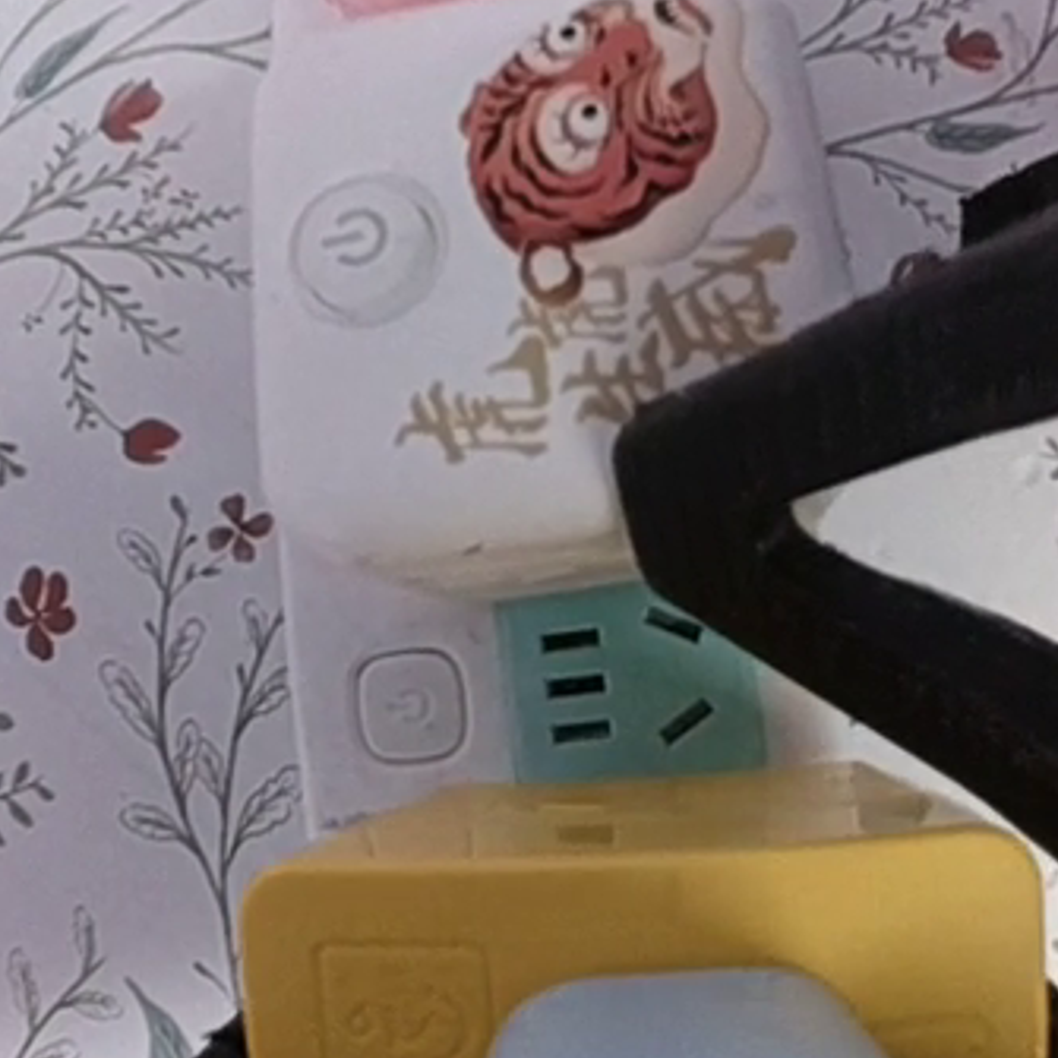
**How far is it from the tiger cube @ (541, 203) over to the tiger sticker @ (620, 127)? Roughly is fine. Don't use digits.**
one centimetre

